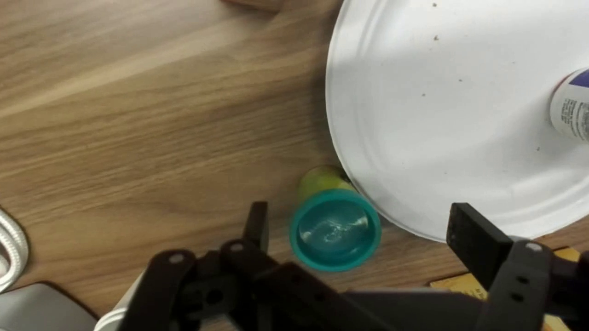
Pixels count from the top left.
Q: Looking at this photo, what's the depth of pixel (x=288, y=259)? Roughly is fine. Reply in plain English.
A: Depth: 26cm.
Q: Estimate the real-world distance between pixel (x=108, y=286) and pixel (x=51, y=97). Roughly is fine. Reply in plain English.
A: About 15cm apart.
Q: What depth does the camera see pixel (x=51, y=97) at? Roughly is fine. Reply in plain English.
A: 21cm, roughly.
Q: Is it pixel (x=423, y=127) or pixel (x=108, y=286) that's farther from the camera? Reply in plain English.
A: Pixel (x=108, y=286) lies farther out.
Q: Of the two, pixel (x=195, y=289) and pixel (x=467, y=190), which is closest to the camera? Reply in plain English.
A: pixel (x=195, y=289)
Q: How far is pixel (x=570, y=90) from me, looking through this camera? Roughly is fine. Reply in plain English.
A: Around 20cm.
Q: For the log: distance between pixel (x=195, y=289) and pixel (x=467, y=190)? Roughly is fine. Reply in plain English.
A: Straight line: 20cm.
